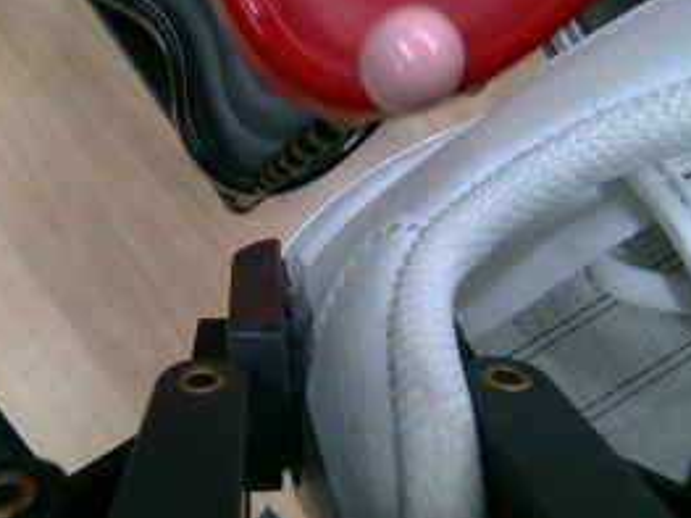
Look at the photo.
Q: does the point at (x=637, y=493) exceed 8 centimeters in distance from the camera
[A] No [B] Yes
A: A
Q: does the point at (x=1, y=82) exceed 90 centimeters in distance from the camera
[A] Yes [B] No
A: B
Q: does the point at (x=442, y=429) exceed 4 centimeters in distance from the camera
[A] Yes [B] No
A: A
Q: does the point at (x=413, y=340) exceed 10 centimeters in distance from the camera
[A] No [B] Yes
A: A
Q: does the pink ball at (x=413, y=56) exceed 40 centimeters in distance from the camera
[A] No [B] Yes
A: A
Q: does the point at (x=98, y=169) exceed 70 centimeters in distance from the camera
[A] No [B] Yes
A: A
